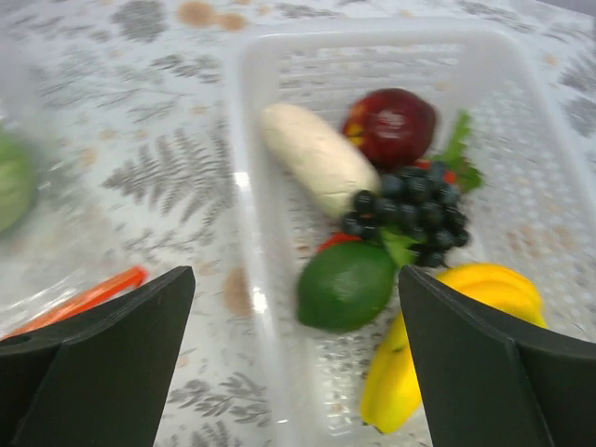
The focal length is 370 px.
Seen from the wrist camera, the white basket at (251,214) is offset from the fingertips by 2.8 cm to the left.
The side of the gripper that the green round fruit is on is the right.
The TCP must translate sideways to align with the red apple, by 7.7 cm to the right.
In the pointing direction, the distance still to close between the jaws and the white basket is 7.3 cm.
